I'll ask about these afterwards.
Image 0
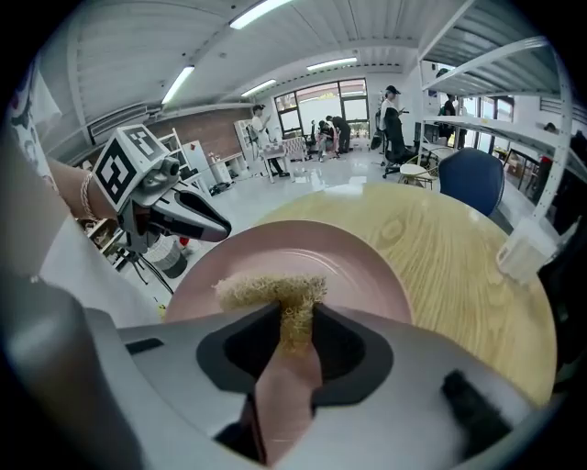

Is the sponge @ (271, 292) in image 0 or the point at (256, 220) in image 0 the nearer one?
The sponge @ (271, 292) in image 0.
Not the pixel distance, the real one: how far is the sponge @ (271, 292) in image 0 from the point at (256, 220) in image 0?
186 centimetres.
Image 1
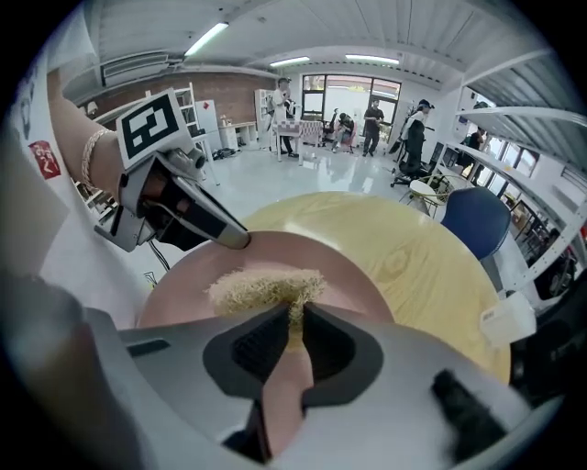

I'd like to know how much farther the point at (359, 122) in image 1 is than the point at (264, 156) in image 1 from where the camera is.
61 centimetres.
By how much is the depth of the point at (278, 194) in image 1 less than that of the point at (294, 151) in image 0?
74 centimetres.
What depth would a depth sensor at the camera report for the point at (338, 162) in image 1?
282 centimetres.
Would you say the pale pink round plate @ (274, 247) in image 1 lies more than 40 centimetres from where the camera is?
No.
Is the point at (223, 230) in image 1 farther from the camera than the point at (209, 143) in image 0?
No.
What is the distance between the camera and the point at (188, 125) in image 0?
296 centimetres.
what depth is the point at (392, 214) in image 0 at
22 centimetres.
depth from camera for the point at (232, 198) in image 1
175 centimetres.
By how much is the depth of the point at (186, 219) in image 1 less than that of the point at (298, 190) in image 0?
226 centimetres.
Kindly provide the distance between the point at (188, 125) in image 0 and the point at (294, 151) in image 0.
376 centimetres.
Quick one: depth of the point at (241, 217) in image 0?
206 centimetres.
